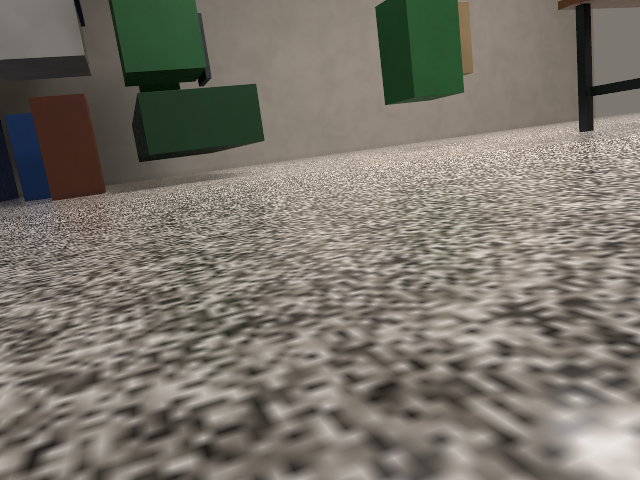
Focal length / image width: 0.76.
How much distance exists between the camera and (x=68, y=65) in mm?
4693

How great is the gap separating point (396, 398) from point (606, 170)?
986 millimetres

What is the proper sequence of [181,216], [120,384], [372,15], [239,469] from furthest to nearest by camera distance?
1. [372,15]
2. [181,216]
3. [120,384]
4. [239,469]

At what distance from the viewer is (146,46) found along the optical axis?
4.268m

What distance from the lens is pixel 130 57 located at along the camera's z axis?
13.886 feet

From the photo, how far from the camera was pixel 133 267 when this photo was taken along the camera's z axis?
2.131ft

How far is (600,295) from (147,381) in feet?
0.991

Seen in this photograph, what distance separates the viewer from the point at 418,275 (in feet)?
1.442

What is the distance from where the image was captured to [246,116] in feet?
11.314

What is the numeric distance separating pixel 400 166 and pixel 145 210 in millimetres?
1069

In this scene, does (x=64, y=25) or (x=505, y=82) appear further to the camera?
(x=505, y=82)

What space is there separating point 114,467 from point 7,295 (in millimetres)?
465

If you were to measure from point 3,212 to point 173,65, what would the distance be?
2.248 metres

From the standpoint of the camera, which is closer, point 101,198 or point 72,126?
point 101,198

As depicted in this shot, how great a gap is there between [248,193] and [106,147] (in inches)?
202.86

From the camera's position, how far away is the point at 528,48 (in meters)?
8.340

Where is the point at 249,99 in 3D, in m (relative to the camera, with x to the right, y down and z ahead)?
(-0.496, -0.988, 3.441)

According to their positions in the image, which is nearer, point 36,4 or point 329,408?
point 329,408

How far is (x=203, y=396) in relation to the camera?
265 mm

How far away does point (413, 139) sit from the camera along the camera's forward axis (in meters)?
7.735

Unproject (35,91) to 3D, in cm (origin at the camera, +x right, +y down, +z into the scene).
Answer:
(-335.8, -175.3, 577.3)

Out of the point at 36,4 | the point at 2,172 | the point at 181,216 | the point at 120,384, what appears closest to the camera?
the point at 120,384

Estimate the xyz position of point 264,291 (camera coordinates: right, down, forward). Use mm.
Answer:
(-51, 48, 453)
